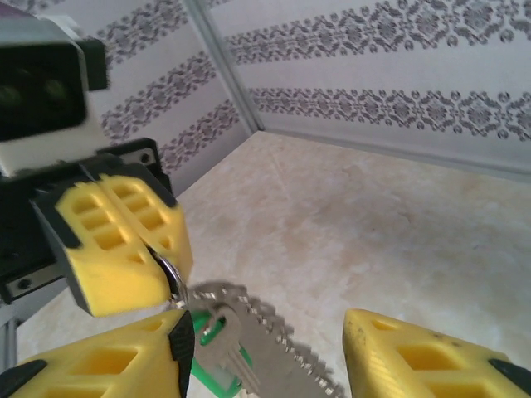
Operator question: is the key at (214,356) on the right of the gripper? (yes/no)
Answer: No.
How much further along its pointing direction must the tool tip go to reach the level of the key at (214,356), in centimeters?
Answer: 1.9 cm.
